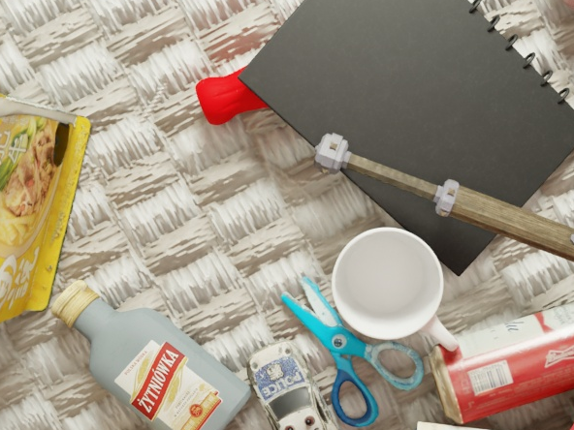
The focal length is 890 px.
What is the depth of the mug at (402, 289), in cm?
68.5
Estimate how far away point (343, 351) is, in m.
0.719
